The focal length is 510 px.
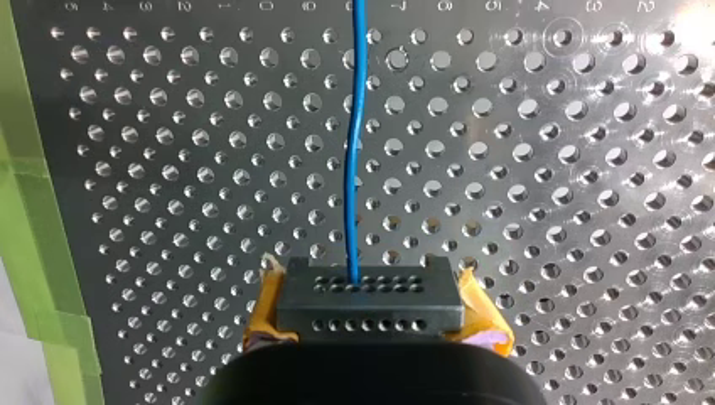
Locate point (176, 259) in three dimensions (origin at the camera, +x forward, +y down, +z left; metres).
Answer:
(0.294, 0.024, 0.106)

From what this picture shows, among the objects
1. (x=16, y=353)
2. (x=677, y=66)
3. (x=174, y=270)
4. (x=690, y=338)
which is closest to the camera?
(x=677, y=66)

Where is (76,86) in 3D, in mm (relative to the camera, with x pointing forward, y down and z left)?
(263, -67, 146)

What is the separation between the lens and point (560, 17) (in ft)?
0.693

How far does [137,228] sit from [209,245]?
4.3 centimetres

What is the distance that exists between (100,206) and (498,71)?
8.88 inches

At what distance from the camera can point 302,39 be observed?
0.765ft

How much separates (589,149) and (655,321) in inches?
3.85

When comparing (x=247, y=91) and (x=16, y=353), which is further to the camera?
(x=16, y=353)

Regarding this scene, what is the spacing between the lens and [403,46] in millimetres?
227

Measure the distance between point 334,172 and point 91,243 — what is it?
0.515 feet

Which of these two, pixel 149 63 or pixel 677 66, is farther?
pixel 149 63

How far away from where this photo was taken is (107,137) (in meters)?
0.271

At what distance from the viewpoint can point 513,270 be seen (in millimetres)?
261

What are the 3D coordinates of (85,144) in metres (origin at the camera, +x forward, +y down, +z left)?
(0.275, -0.039, 0.148)

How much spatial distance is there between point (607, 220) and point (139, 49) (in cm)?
24.0

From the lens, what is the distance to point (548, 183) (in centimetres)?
23.8

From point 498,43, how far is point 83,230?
249 mm

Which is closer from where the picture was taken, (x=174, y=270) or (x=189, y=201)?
(x=189, y=201)

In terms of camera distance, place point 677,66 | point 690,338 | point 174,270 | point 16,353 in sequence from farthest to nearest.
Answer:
point 16,353 > point 174,270 > point 690,338 > point 677,66

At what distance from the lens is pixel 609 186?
0.234 meters

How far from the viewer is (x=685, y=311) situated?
0.823ft

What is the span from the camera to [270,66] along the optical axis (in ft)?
0.791
